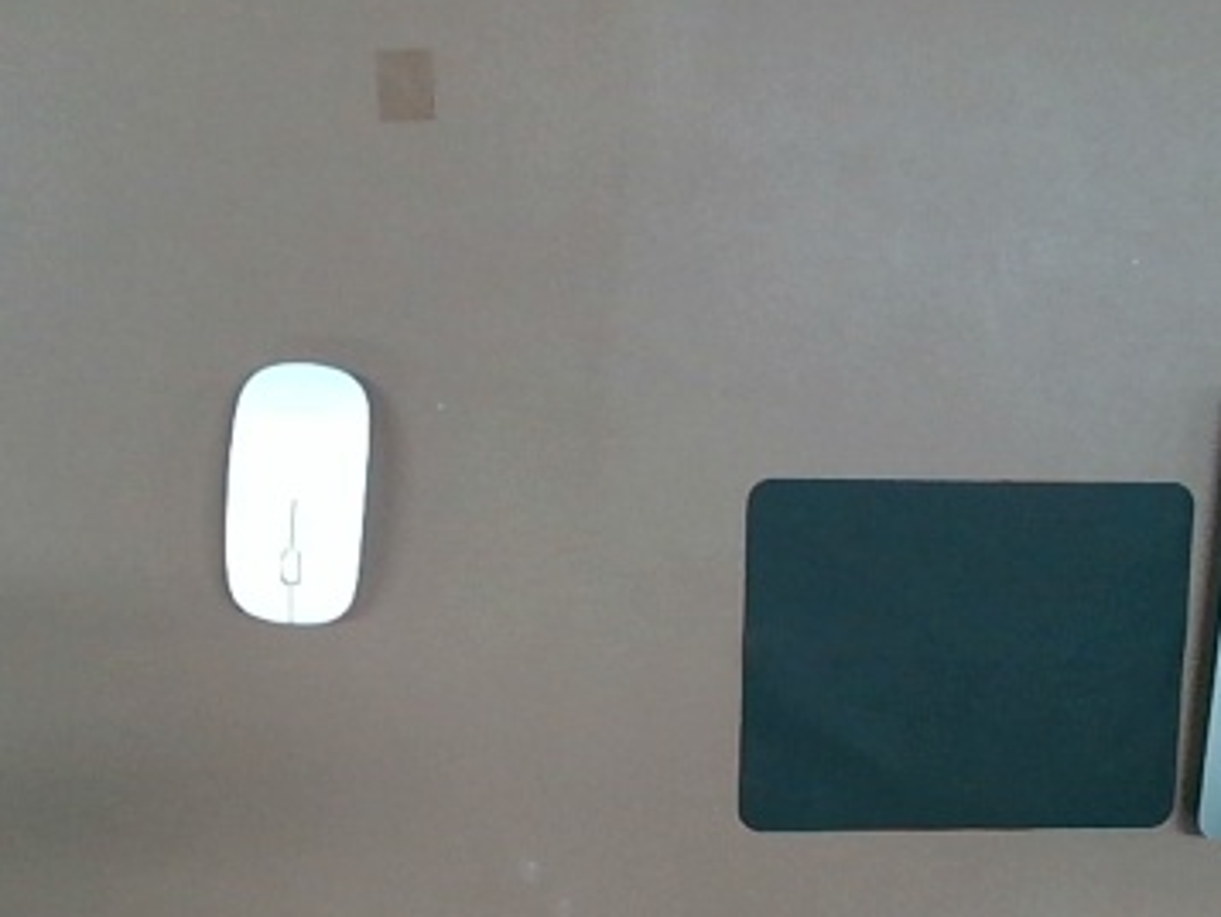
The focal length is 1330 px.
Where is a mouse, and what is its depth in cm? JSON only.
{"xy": [299, 446], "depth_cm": 56.9}
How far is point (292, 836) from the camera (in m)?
0.601
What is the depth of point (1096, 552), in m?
0.605
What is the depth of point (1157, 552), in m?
0.606
